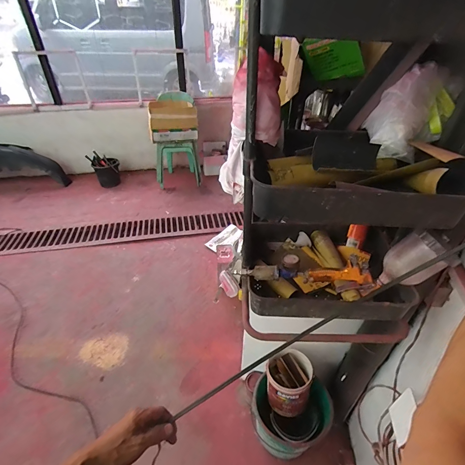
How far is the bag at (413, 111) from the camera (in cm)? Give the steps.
Endpoints: (377, 157), (459, 81)
True size ≈ 23.1 cm
Size in the image = √((459 − 377)² + (157 − 81)²) = 112 px
Focal length ≈ 300 px
Depth = focal length × true size / size in the image = 300 × 23.1 / 112 = 61.9 cm
